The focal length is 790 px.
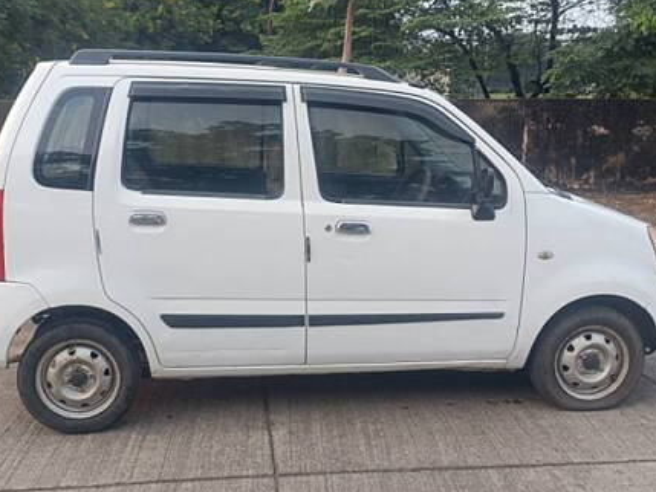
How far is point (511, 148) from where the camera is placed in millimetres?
12894

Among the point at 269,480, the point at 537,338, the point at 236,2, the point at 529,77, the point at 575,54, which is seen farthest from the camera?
the point at 236,2

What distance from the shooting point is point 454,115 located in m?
4.49

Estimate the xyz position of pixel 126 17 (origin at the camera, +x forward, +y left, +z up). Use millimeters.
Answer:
(15808, 4104, 4654)

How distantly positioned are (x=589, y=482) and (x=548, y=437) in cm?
50

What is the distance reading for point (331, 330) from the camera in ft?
14.1

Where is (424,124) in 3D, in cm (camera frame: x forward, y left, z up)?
(446, -53, 68)

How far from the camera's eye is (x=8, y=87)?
1277 centimetres

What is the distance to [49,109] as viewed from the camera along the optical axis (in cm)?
401

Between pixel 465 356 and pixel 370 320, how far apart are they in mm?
603

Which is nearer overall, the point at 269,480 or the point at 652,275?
the point at 269,480

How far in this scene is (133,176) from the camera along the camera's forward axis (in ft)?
13.3

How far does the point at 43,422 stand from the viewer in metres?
4.16

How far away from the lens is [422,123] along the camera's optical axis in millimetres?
4458

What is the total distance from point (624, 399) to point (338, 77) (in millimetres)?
2488

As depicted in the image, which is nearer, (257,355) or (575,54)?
(257,355)

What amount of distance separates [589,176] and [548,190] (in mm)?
9043

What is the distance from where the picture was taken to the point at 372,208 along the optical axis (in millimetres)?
4284

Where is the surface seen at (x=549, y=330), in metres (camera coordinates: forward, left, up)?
(4.58, -1.24, -0.48)

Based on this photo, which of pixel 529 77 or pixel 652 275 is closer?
pixel 652 275

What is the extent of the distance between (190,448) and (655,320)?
106 inches

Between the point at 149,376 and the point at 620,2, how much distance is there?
1225 centimetres

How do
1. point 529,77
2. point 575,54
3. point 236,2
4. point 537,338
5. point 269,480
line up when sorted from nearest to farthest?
point 269,480 → point 537,338 → point 575,54 → point 529,77 → point 236,2
